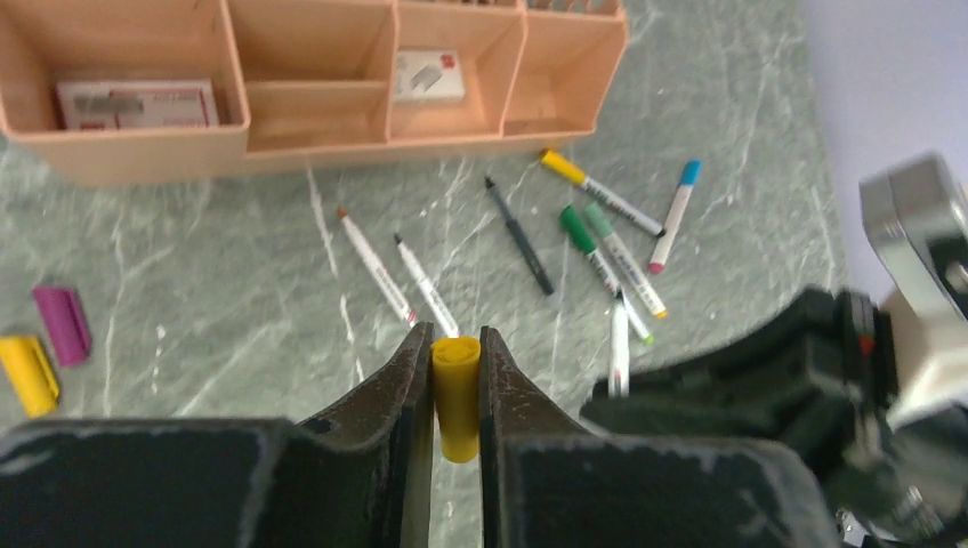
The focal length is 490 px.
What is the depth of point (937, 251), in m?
0.142
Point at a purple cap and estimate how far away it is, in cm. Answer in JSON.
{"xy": [63, 324], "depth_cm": 24.5}
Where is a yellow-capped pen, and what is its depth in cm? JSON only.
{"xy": [599, 196], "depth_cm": 41.6}
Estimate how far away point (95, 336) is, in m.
0.258
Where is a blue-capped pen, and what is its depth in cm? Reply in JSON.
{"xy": [676, 210], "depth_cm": 45.2}
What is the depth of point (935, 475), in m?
0.171
